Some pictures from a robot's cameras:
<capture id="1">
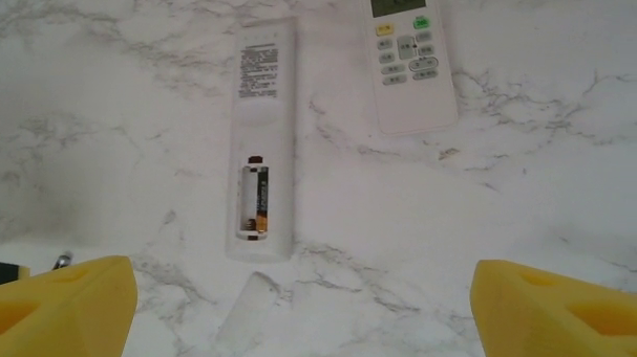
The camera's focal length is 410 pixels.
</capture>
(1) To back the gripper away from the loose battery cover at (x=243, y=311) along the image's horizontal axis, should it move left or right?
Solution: right
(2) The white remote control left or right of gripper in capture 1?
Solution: left
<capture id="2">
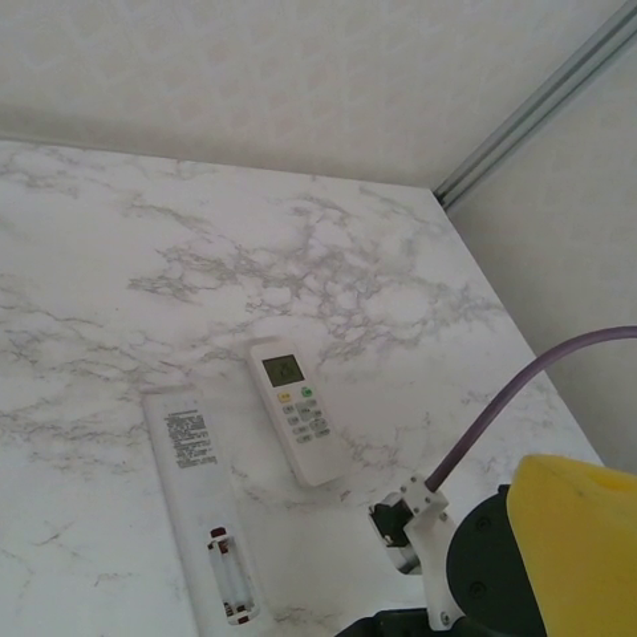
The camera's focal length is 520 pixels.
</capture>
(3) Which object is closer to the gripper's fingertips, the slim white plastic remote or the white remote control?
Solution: the slim white plastic remote
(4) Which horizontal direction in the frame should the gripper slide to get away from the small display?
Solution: left
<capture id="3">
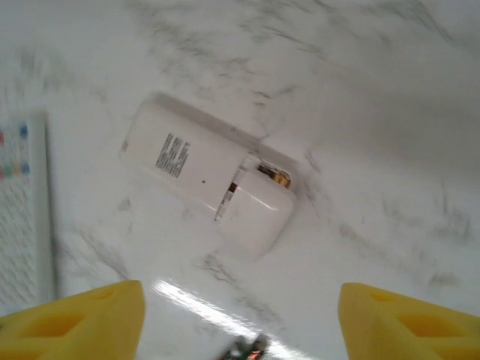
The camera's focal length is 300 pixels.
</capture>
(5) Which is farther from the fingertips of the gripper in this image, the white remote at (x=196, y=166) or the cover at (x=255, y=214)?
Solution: the white remote
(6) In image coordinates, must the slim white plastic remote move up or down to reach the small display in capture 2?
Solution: up
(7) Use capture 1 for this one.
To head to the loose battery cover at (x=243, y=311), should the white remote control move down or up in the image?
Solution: down
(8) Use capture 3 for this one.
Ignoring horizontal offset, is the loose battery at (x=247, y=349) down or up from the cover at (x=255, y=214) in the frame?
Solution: down
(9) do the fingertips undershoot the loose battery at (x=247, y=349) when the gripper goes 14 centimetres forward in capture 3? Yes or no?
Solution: no
